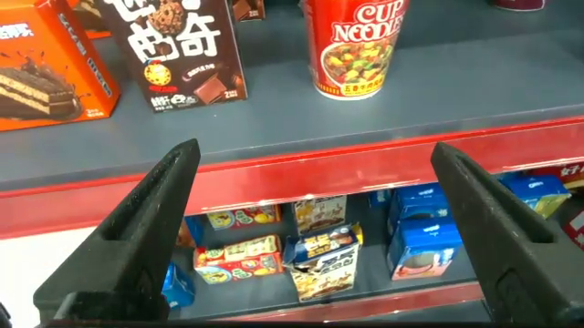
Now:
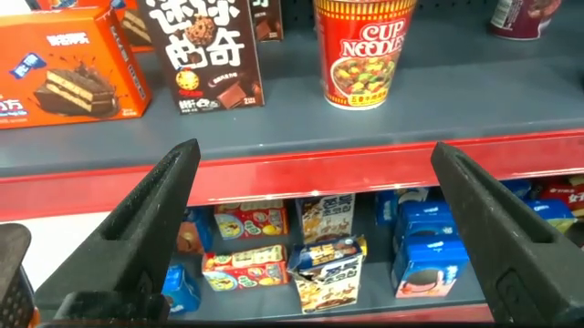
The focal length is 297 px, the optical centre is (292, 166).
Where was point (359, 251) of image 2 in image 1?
[356, 241]
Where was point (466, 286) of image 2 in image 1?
[461, 266]
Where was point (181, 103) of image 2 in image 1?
[153, 100]
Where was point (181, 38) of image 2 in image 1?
[144, 27]
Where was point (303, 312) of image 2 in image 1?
[300, 300]
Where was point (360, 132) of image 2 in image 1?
[357, 127]
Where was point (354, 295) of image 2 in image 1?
[350, 281]
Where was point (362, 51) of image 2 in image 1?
[357, 35]
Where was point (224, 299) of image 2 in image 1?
[219, 291]
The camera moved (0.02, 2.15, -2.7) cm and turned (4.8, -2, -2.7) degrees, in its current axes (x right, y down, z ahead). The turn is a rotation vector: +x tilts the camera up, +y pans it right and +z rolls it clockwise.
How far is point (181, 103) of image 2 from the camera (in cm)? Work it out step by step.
In image 1: (153, 100)
Lens distortion: small
Without the rotation = (153, 100) rotated by (-4.8, 2, 2.7) degrees = (170, 120)
Shift in y = 120 - 103 = 17 px
Pixels from centre = 120 - 166 = -46 px
Depth = (focal length * move down - pixels from centre * move ahead) / shift = (297 * 2.15 - (-46) * (-2.7)) / 17 = (638.55 - 124.2) / 17 = 514.35 / 17 = 30.3 cm
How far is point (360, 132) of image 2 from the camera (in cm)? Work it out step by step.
In image 1: (357, 127)
Lens distortion: small
Without the rotation = (357, 127) rotated by (-4.8, 2, 2.7) degrees = (369, 155)
Shift in y = 155 - 132 = 23 px
Pixels from centre = 155 - 166 = -11 px
Depth = (focal length * move down - pixels from centre * move ahead) / shift = (297 * 2.15 - (-11) * (-2.7)) / 23 = (638.55 - 29.7) / 23 = 608.85 / 23 = 26.5 cm
